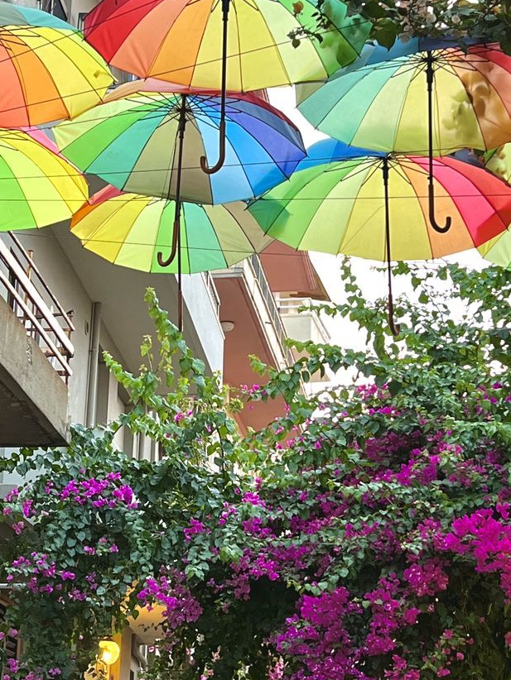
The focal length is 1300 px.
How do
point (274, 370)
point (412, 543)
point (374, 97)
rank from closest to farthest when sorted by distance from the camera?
point (374, 97) → point (412, 543) → point (274, 370)

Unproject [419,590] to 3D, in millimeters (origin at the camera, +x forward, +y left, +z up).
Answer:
(10017, -1256, -1917)

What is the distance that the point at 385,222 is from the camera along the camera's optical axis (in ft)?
26.8

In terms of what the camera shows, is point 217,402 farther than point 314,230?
Yes

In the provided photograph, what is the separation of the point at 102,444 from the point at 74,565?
1168 mm

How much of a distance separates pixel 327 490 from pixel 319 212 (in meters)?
3.64

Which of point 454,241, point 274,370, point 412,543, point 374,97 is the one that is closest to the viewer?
point 374,97

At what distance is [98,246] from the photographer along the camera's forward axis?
885cm

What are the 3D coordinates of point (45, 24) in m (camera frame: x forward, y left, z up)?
(6.57, 1.07, 1.61)

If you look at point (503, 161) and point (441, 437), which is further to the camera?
point (441, 437)

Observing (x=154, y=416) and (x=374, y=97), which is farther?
(x=154, y=416)

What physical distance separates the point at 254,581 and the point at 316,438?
53.3 inches

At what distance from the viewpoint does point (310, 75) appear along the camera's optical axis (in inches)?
267

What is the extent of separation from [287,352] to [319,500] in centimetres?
2021

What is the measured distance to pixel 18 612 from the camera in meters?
11.1

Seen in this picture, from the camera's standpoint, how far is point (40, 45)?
22.8ft

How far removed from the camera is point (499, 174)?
26.0 ft

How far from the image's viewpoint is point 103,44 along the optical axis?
666 centimetres

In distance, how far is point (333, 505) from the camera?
36.6 feet

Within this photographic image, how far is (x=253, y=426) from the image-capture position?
3185 centimetres

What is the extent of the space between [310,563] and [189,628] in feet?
5.16

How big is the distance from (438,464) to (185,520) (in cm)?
224

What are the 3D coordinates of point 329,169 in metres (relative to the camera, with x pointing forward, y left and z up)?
(8.13, -0.46, 1.07)
